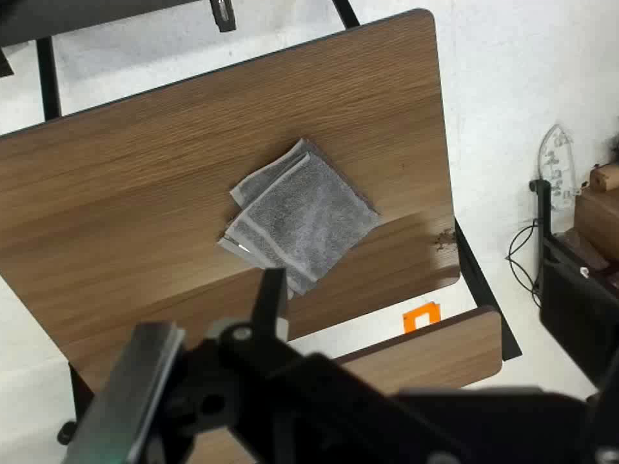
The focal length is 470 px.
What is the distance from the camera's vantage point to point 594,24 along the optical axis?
132.4cm

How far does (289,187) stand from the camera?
643mm

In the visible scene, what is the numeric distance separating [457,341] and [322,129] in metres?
0.35

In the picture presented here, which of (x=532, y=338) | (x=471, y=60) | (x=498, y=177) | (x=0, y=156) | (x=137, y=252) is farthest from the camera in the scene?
(x=532, y=338)

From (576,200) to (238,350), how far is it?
71.83 inches

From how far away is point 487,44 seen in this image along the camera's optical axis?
1302 mm

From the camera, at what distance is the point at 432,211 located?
70.7 centimetres

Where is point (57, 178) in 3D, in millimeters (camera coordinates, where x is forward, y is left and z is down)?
(592, 302, -65)

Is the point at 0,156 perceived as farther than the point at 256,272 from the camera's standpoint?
No

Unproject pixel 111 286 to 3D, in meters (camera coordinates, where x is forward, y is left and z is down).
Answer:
(0.683, 0.276, 0.077)

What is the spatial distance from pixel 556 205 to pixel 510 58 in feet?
1.91

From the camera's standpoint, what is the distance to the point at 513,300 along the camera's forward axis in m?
1.83

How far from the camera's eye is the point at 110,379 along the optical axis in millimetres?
99

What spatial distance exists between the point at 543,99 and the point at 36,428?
2033 millimetres

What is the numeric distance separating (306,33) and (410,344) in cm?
91.2

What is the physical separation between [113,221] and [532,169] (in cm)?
136.8

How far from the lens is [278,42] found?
1.24 m

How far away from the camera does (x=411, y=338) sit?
2.086 feet

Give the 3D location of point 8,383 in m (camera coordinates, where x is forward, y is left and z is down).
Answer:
(1.607, 0.979, 0.496)

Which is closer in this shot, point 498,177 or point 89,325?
point 89,325

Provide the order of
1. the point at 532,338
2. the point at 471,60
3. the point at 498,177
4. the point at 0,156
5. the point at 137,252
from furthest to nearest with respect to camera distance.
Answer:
the point at 532,338
the point at 498,177
the point at 471,60
the point at 137,252
the point at 0,156

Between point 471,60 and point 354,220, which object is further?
point 471,60

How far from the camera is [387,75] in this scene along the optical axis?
1.956ft
